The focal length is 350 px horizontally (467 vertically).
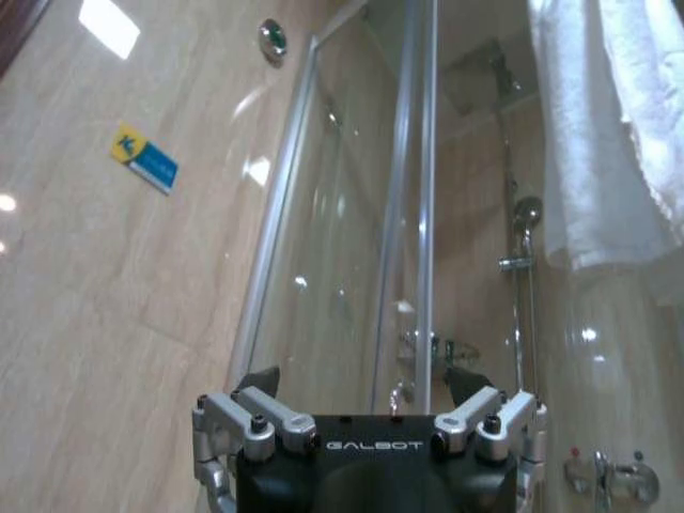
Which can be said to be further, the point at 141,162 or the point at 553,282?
the point at 553,282

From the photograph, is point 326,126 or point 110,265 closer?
point 110,265

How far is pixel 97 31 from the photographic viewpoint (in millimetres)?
681

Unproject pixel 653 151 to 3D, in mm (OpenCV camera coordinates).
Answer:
(379, -98, 426)

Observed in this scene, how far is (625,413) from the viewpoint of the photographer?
1000 millimetres

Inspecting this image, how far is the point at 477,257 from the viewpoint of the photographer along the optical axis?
1477 millimetres

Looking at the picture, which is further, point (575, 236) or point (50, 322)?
point (50, 322)

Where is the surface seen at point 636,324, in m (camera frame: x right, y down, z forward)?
(0.884, 0.151, 1.047)

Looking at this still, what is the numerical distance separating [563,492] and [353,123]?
3.446 feet

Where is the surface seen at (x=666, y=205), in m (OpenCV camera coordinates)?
(0.371, -0.045, 0.400)

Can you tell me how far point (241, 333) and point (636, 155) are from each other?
73.8 cm

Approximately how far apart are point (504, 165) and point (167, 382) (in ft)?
4.696

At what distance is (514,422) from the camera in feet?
0.434

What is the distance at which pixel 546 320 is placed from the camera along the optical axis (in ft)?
4.008

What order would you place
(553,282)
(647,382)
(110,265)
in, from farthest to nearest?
(553,282) > (647,382) > (110,265)

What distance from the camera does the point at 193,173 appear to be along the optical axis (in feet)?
2.595

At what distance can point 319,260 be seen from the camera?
31.78 inches

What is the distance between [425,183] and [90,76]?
2.143ft

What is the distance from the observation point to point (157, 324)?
0.682 metres

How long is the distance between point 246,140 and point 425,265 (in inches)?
22.43

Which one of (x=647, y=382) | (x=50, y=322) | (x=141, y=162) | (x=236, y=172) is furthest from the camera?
(x=647, y=382)

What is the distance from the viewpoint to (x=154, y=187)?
71.9cm

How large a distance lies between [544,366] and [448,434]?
1.261m
